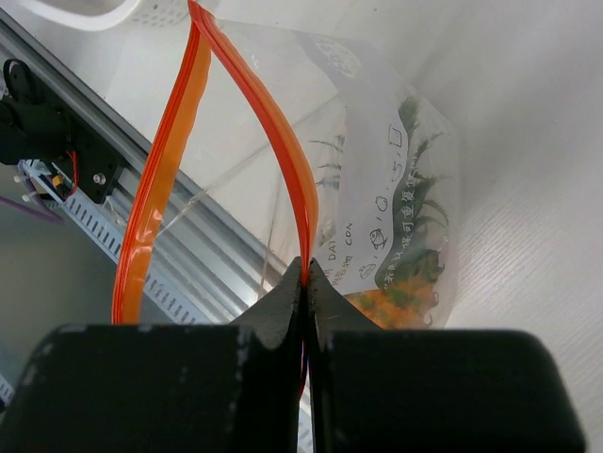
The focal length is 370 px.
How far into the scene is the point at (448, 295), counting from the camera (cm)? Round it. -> 29 centimeters
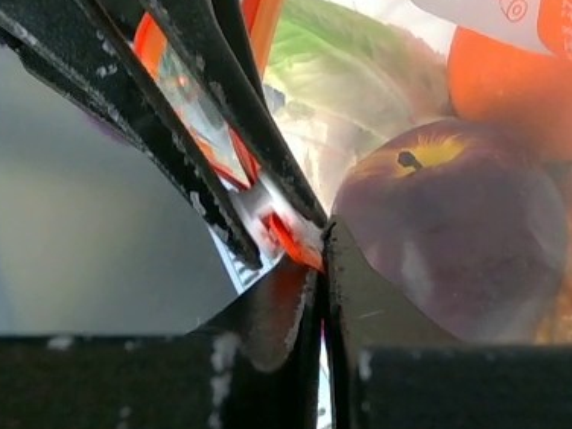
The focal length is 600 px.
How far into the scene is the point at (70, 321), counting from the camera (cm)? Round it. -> 60 centimeters
